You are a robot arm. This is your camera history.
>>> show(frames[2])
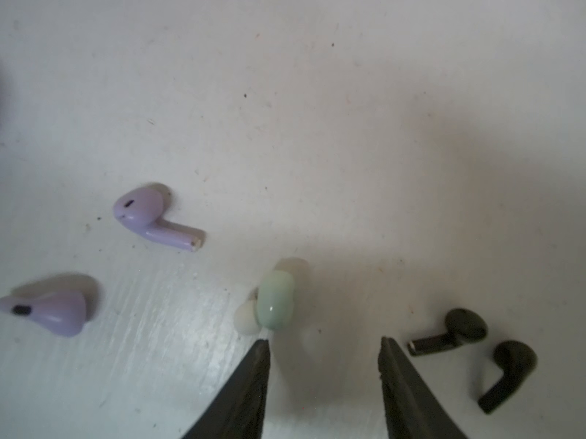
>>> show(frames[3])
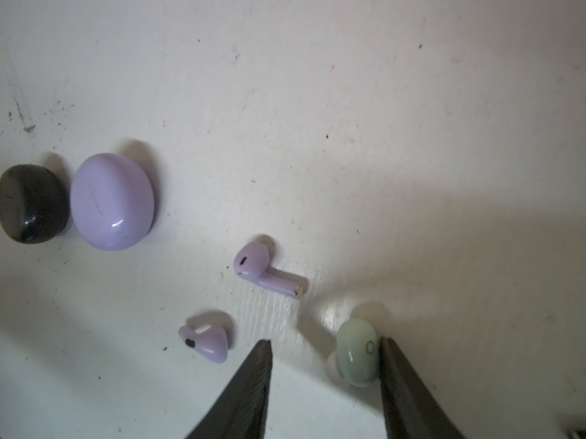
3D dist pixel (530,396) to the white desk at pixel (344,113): 11.3 cm
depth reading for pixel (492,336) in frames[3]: 7.8 cm
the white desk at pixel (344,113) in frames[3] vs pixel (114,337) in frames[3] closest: The white desk at pixel (344,113) in frames[3]
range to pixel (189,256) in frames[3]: 13.8 cm
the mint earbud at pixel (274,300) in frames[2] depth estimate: 10.1 cm
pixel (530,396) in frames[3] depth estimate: 7.4 cm
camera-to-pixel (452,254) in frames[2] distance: 10.5 cm
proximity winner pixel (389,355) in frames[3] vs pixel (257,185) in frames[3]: Pixel (389,355) in frames[3]
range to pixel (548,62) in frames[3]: 6.5 cm
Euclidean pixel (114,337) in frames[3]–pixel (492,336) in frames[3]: 20.5 cm
